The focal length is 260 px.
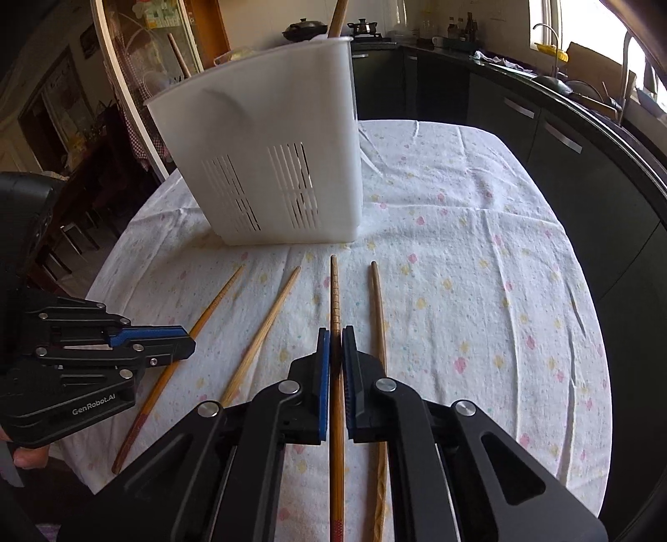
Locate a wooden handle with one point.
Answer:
[340,16]

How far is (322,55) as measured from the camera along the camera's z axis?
0.307ft

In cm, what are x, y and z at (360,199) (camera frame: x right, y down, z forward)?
(2.2, -5.7, 18.6)

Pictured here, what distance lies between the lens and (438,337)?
0.16 meters

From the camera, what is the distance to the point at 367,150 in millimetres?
311

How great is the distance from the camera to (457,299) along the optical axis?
0.558 feet

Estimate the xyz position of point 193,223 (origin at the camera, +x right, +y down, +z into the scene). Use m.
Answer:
(-0.165, -0.062, 0.272)

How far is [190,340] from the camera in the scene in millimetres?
155

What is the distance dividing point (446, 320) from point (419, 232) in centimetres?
8.3

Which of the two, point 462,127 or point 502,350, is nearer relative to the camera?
point 502,350

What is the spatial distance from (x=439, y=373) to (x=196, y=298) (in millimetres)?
201

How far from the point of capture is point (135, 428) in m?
0.14

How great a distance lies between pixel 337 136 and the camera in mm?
135

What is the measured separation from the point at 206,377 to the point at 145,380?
2.70 inches

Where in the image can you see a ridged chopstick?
(334, 292)

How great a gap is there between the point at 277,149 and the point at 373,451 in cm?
19.1

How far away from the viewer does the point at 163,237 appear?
0.27m

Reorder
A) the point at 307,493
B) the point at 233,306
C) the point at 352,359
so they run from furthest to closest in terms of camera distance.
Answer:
1. the point at 233,306
2. the point at 307,493
3. the point at 352,359

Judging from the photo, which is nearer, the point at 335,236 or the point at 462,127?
the point at 335,236
